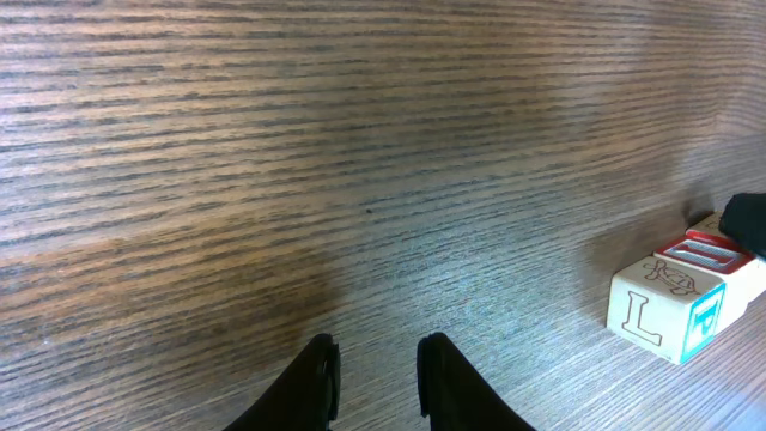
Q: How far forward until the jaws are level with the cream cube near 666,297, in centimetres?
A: 5.3
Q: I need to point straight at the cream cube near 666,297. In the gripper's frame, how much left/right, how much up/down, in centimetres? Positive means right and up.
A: +11.3, -2.4
